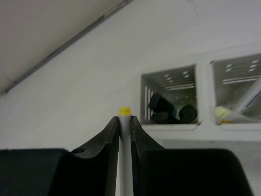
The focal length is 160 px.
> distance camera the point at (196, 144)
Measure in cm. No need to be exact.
About 28 cm.
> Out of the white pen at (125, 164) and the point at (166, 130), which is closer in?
The white pen at (125, 164).
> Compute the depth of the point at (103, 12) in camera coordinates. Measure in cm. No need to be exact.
About 53 cm.
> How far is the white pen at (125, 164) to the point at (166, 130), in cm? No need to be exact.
About 7 cm.
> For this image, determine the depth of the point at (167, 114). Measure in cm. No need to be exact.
About 21 cm.
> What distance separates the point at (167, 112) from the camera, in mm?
About 208 mm.
